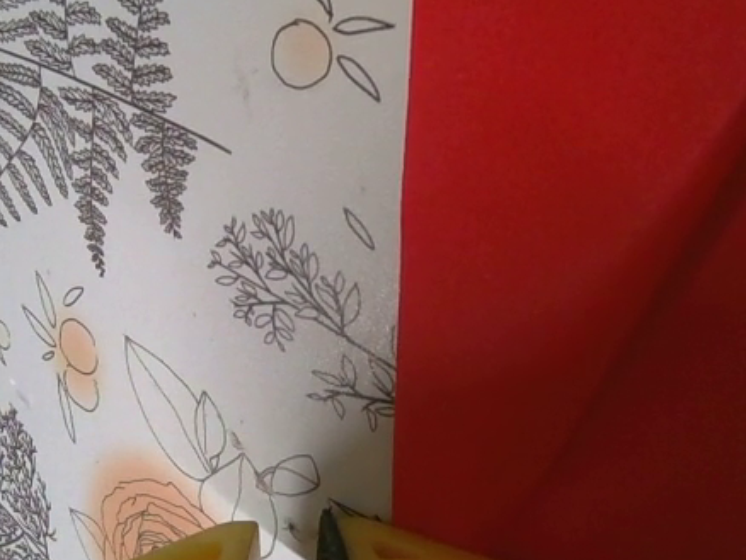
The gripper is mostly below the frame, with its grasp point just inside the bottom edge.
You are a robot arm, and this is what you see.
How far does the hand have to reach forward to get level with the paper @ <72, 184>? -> 1.4 inches along the approach axis.
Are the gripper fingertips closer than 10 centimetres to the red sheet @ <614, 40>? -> Yes.
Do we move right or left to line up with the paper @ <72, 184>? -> Going by the photo, left.
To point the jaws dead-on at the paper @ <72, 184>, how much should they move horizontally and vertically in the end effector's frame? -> Move 1.4 inches left and 1.7 inches up.
